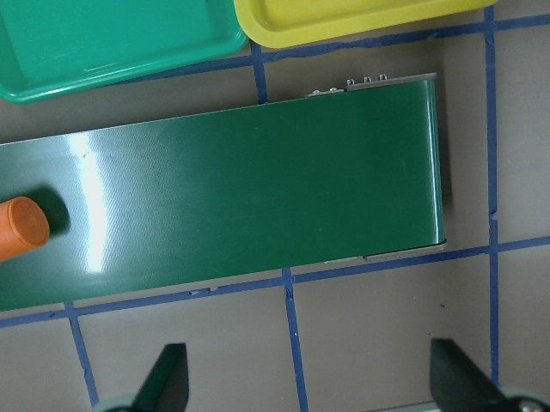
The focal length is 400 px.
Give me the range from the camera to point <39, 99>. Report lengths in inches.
about 14.6 inches
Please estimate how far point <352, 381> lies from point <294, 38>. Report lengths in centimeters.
about 39.3 centimeters
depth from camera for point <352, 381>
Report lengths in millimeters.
about 485 millimeters
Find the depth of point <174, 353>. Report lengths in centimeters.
about 13.5 centimeters
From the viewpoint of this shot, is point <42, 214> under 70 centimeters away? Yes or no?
yes
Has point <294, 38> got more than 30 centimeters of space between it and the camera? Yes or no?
yes
